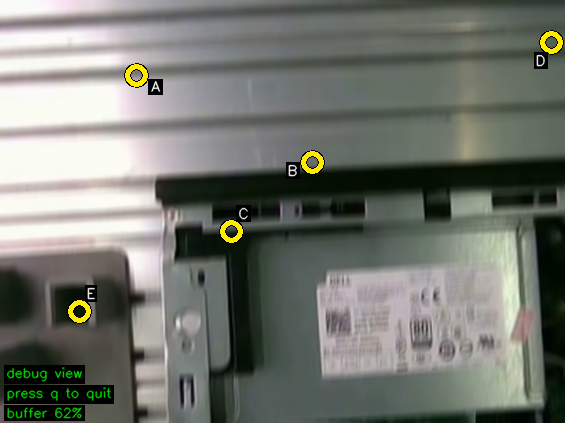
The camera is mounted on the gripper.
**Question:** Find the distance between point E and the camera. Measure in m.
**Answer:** Approximately 0.354 meters.

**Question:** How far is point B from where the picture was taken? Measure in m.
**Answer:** Approximately 0.389 meters.

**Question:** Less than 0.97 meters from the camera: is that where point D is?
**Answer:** Yes.

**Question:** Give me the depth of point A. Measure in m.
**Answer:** Approximately 0.393 meters.

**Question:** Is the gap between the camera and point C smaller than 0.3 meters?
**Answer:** Yes.

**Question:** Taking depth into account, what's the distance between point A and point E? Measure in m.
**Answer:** Approximately 0.169 meters.

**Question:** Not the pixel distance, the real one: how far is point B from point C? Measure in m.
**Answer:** Approximately 0.184 meters.

